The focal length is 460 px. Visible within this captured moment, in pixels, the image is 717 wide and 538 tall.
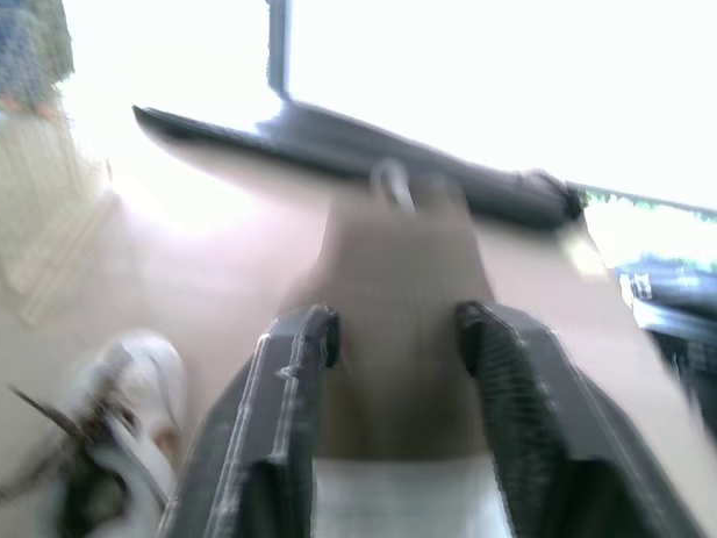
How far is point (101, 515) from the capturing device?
192mm

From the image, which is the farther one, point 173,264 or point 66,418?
point 173,264

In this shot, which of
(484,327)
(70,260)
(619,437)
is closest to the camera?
(619,437)

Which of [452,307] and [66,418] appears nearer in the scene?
[452,307]

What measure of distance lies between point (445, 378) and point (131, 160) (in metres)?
0.522

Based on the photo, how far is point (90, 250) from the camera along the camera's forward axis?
398 mm

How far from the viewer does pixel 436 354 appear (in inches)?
4.13

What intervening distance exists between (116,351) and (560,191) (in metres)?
0.467

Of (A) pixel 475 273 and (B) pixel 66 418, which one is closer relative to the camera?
(A) pixel 475 273

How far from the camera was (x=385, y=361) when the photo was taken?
0.104m

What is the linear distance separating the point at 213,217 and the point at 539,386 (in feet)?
1.414

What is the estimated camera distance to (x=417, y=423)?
10.1cm

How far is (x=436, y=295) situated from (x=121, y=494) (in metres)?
0.176

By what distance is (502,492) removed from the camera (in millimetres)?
77

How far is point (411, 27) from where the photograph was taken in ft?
2.381

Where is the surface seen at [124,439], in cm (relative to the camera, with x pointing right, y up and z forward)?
(-10.8, -7.9, 20.8)

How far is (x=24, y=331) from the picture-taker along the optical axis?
322 millimetres

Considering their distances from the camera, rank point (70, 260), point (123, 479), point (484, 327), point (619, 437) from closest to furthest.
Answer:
point (619, 437) < point (484, 327) < point (123, 479) < point (70, 260)

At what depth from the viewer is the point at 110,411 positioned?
8.30 inches

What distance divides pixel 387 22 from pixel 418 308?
74.6cm

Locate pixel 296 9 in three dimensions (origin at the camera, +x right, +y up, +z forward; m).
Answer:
(-0.102, 0.429, 0.748)

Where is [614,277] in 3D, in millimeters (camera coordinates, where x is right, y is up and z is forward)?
(251, -8, 446)
